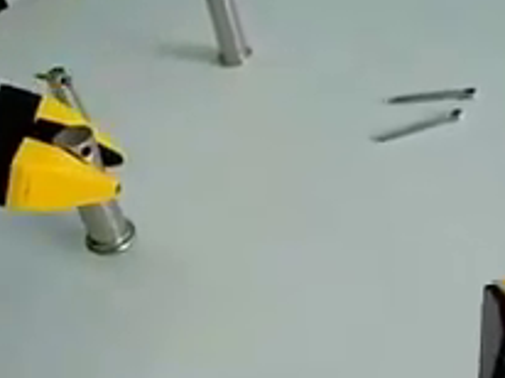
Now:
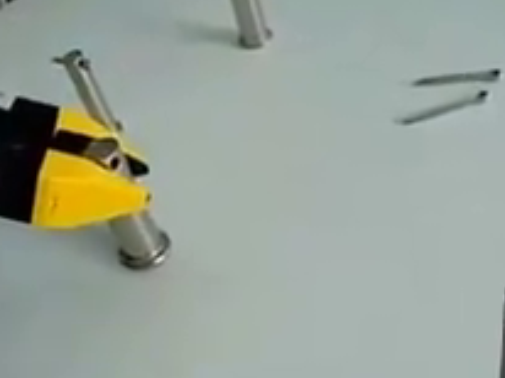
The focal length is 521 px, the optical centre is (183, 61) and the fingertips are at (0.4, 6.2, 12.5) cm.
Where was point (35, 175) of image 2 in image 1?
[10, 161]
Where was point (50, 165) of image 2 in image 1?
[25, 152]
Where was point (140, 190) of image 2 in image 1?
[111, 180]
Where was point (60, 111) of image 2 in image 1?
[41, 100]
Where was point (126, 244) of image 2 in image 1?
[93, 230]
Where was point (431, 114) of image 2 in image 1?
[406, 131]
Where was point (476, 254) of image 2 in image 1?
[451, 264]
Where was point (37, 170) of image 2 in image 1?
[13, 156]
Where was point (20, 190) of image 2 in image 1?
out of view
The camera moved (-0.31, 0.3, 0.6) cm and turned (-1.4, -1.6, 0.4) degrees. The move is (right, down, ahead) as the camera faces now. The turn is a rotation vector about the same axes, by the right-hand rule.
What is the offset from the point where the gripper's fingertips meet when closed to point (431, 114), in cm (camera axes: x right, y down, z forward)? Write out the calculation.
In image 1: (406, 131)
Lens distortion: too large to triangulate
Depth by eye ≈ 26.2 cm
Right of the camera ≈ 13.6 cm
Down from the camera ≈ 2.9 cm
From the fingertips = (right, down, depth) - fingertips = (13.6, 2.9, 26.2) - (0.4, 6.2, 12.5) = (13.2, -3.3, 13.7) cm
Between the fingers? no
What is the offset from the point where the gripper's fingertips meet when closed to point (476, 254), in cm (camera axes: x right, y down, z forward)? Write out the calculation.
In image 1: (451, 264)
Lens distortion: too large to triangulate
Depth by eye ≈ 18.3 cm
Right of the camera ≈ 12.3 cm
Down from the camera ≈ 8.1 cm
From the fingertips = (right, down, depth) - fingertips = (12.3, 8.1, 18.3) - (0.4, 6.2, 12.5) = (11.9, 1.9, 5.8) cm
Between the fingers? no
